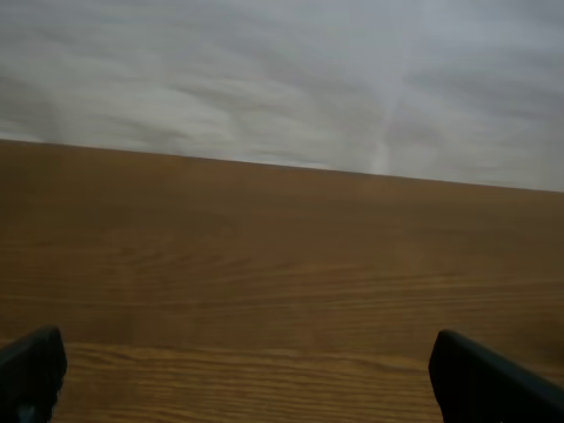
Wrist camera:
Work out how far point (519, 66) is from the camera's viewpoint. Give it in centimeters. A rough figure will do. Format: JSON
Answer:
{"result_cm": 61}
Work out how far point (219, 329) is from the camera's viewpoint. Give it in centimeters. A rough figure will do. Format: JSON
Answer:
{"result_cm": 32}
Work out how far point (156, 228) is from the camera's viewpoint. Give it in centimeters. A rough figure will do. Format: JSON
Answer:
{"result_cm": 43}
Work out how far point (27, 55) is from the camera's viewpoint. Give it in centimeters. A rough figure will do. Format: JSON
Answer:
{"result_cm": 51}
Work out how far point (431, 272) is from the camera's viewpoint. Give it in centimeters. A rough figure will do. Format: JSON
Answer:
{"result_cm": 45}
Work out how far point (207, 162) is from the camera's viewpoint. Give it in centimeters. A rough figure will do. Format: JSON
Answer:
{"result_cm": 60}
